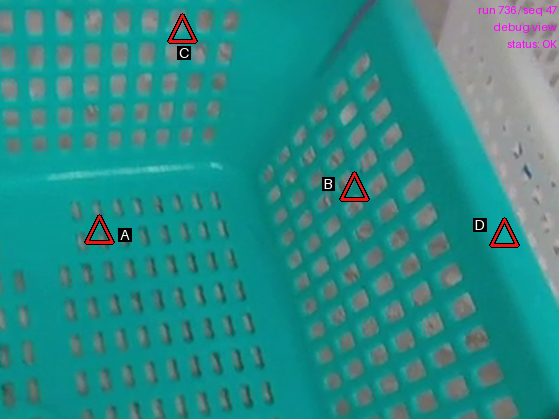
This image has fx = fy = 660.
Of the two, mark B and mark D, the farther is mark B.
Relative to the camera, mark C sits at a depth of 0.253m.
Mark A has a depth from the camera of 0.270m.
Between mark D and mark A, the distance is 0.157m.
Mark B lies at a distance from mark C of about 0.088m.
